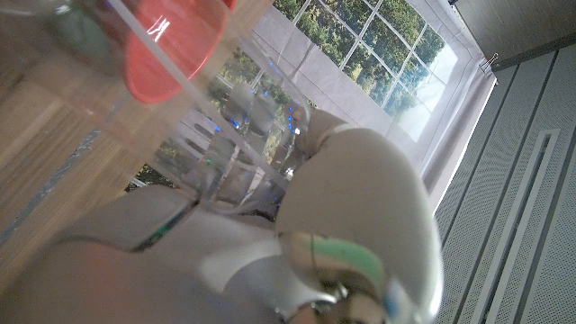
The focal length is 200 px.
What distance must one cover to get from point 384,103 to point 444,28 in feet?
1.330

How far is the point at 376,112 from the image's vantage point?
712 millimetres

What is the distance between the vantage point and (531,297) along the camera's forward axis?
0.929 metres

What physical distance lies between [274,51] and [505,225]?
148.8 cm

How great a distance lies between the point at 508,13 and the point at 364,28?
5.172 ft

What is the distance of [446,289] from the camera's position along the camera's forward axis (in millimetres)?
1149

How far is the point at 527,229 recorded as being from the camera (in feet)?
3.466

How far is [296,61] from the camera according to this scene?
24.53 inches

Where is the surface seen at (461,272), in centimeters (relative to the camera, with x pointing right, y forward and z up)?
(97.0, 115.2, -54.3)

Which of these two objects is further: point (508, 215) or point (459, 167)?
point (459, 167)

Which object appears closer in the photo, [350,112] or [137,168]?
[137,168]

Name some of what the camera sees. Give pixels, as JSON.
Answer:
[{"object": "clear bottle", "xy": [135, 99]}, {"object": "red dish", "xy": [175, 45]}]

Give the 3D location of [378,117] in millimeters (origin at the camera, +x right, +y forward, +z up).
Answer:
(308, 714, 170)

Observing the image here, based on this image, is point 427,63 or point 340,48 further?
point 427,63

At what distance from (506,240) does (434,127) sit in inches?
33.34

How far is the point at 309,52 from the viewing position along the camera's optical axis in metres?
0.636

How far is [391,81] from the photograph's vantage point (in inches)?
28.73

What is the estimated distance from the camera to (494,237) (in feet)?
3.718
